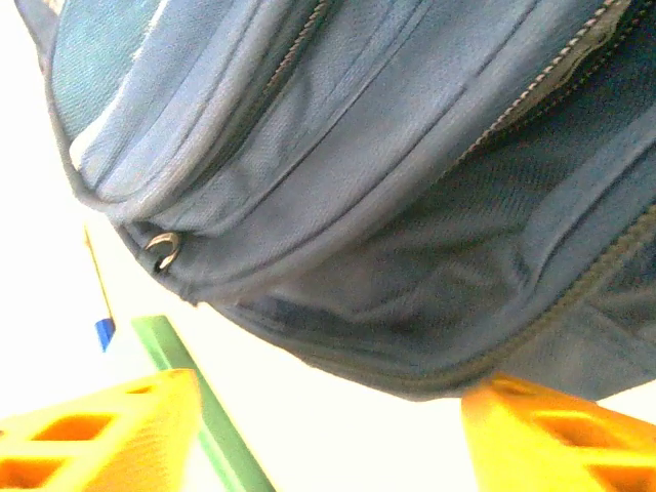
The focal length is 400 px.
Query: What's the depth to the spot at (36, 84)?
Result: 43.0 cm.
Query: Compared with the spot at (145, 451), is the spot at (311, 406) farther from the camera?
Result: Yes.
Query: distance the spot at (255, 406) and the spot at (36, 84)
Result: 42.9 cm.
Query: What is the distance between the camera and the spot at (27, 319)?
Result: 41.1 cm.
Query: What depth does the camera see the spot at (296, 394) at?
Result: 21.0 cm.
